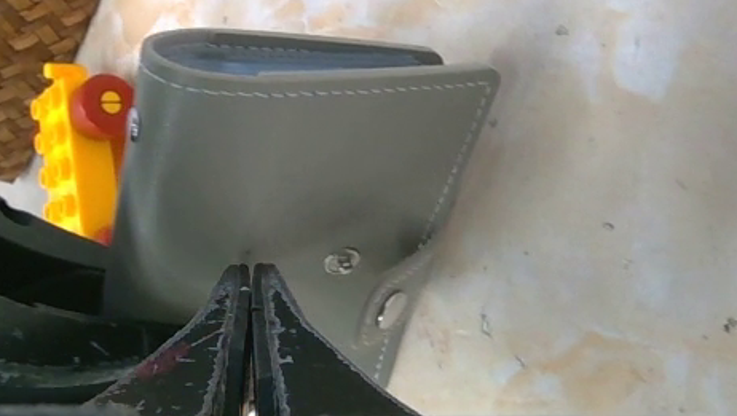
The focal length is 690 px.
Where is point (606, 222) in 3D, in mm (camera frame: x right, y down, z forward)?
(50, 3, 154)

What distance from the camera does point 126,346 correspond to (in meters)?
0.138

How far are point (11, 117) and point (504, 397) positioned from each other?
291mm

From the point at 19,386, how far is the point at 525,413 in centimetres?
11.4

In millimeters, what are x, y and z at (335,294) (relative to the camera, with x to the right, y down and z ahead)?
(-8, 21, 167)

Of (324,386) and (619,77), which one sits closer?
(324,386)

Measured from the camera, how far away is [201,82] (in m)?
0.117

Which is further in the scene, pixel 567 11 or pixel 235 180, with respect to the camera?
pixel 567 11

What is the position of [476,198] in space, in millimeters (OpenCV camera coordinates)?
(26, -3, 176)

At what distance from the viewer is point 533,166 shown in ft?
0.540

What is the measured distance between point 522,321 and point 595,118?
5.0 centimetres

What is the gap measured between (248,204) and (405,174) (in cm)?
3.6

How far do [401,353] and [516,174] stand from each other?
2.42 inches

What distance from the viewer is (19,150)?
36.6cm

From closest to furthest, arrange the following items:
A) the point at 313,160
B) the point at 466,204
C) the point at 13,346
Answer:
the point at 13,346, the point at 313,160, the point at 466,204

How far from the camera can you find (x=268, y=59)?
13.4 centimetres

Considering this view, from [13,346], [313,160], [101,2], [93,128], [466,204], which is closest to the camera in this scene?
[13,346]

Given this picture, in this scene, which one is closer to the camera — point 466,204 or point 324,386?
point 324,386

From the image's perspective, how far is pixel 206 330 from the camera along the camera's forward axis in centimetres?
10.1

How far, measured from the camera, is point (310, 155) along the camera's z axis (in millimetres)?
135

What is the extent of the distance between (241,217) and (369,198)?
0.029 m

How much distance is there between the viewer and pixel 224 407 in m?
0.078

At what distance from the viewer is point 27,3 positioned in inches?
11.30
